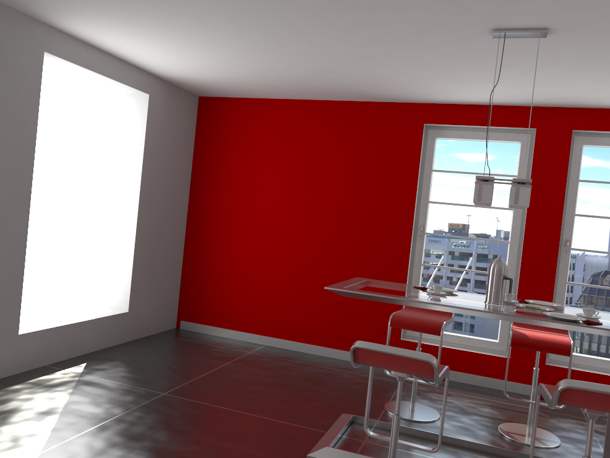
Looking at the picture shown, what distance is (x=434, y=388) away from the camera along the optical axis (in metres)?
4.84

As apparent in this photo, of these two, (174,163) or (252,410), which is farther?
(174,163)

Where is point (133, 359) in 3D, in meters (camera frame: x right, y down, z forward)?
(-1.49, 1.14, 4.76)

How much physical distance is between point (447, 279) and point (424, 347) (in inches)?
27.3

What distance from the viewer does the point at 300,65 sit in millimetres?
4417

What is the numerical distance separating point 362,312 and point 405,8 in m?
3.17

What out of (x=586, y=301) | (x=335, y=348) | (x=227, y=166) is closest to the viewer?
(x=586, y=301)

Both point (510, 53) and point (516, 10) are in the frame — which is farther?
point (510, 53)

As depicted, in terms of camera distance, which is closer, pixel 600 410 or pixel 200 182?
pixel 600 410

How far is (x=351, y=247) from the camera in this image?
552 centimetres

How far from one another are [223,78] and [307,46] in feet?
4.81

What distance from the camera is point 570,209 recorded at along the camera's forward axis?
4973 mm

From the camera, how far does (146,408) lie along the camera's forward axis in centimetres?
368

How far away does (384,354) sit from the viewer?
2.48 meters

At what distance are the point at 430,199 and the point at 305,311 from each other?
1702 millimetres

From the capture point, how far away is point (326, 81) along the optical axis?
15.9 feet

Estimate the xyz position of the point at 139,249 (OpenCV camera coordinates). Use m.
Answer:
(-1.62, 0.20, 5.36)

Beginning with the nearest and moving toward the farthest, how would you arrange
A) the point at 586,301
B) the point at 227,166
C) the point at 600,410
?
the point at 600,410, the point at 586,301, the point at 227,166

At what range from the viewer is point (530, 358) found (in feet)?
16.3

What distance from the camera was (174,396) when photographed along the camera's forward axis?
3.97 meters

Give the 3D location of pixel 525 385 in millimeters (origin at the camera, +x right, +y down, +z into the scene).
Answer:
(1989, 1409, 4956)

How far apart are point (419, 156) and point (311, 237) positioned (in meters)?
1.35

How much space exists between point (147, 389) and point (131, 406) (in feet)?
1.17
